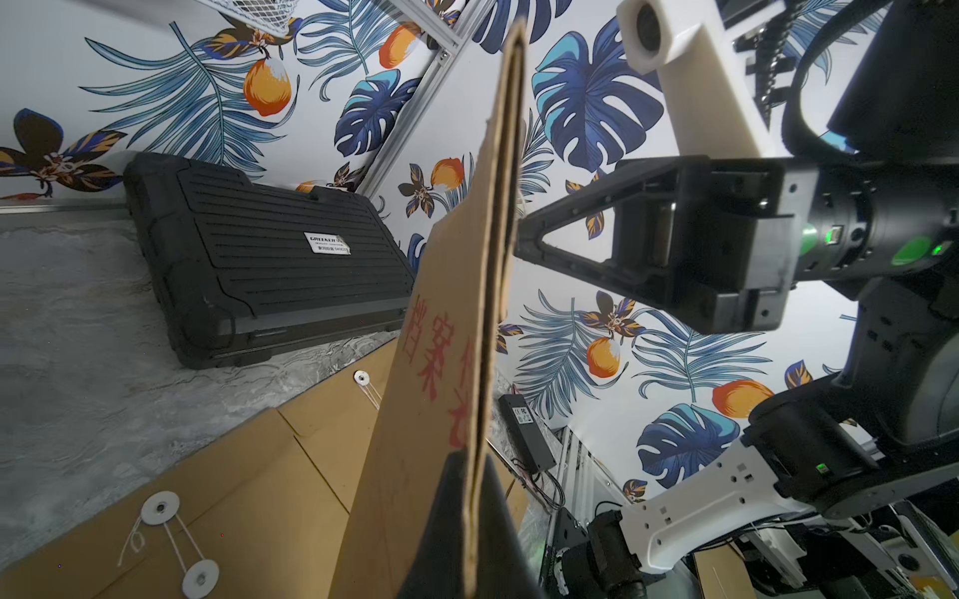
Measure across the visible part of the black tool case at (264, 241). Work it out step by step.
Actual size ≈ 36.3 cm
Edge pixels: (149, 269), (377, 215)
Size in the image = √((377 - 149)² + (269 - 215)²) = 234 px
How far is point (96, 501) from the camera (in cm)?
26.5
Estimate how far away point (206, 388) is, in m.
0.365
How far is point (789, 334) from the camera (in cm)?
59.6
